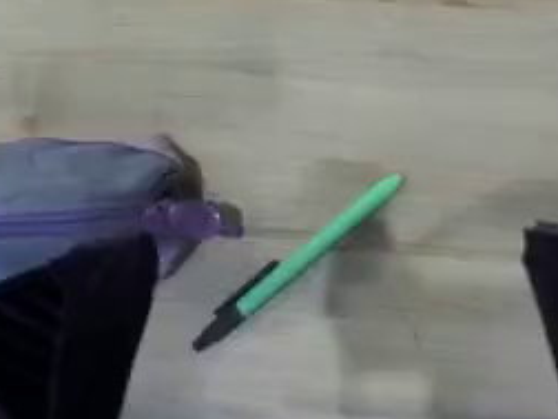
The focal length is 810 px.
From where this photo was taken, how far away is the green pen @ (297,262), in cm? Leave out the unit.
43.8
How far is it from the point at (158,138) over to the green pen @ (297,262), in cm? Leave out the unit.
10.7
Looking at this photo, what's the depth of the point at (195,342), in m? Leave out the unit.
0.451
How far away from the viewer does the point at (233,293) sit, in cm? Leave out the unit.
44.8
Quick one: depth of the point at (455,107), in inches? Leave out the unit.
17.0
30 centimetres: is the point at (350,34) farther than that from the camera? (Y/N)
Y
